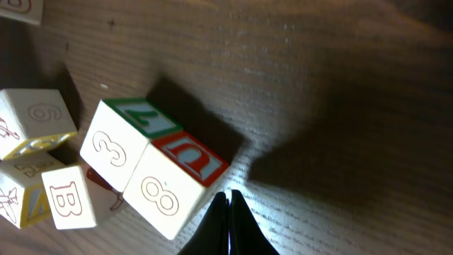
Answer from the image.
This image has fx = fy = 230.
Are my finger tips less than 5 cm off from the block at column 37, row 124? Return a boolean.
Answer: False
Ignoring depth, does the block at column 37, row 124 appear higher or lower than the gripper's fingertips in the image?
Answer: Higher
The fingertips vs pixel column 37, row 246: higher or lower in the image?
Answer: Higher
